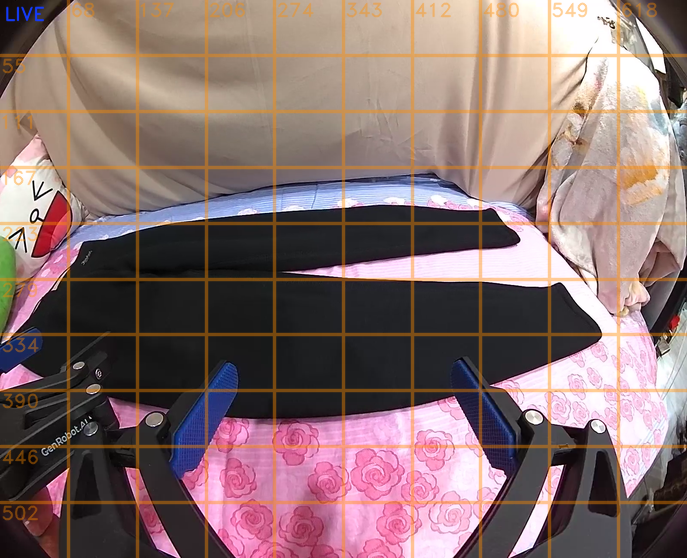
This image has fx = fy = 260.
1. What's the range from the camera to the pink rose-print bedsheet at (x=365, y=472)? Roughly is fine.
about 186 millimeters
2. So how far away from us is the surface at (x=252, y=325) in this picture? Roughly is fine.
about 276 millimeters
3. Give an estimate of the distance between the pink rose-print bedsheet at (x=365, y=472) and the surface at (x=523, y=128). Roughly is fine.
about 674 millimeters
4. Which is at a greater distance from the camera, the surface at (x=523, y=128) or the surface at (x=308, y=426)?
the surface at (x=523, y=128)
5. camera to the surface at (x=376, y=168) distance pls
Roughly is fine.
about 518 millimeters
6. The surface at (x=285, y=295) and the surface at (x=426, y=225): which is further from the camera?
the surface at (x=426, y=225)
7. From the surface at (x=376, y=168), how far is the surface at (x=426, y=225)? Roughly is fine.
about 200 millimeters
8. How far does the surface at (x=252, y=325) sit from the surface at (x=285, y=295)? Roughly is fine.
about 54 millimeters
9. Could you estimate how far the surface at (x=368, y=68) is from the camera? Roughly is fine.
about 324 millimeters
